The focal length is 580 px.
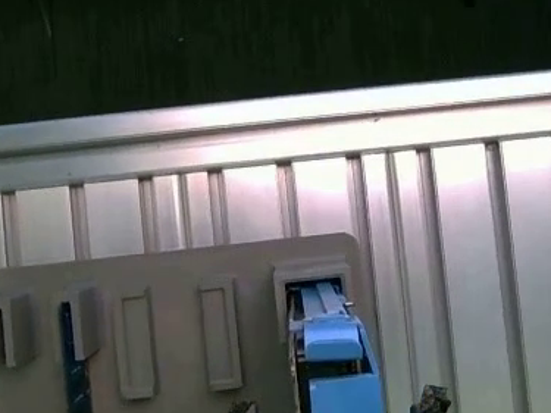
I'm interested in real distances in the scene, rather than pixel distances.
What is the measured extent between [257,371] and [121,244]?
0.340 feet

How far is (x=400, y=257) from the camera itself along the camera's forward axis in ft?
1.084

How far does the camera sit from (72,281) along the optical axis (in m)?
0.327

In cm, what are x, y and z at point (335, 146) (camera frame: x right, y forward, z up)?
(3.4, 33.0, 3.4)

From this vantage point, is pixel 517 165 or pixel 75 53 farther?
pixel 75 53

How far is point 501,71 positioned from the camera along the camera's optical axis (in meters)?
1.103

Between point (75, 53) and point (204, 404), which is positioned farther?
point (75, 53)

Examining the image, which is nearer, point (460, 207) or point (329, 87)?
point (460, 207)

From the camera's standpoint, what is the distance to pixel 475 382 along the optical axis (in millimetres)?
328

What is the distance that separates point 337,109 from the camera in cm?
32.8

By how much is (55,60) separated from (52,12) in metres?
0.098

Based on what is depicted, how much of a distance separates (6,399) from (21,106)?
93.4 centimetres

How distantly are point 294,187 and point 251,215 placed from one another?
2.9cm

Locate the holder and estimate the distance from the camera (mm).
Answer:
(168, 335), 323 mm

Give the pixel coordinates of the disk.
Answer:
(335, 394)

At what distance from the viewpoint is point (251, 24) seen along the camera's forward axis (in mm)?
1124

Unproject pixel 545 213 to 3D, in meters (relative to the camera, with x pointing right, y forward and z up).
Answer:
(0.155, 0.326, -0.004)

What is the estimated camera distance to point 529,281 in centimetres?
32.7

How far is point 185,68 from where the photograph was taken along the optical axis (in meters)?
1.127
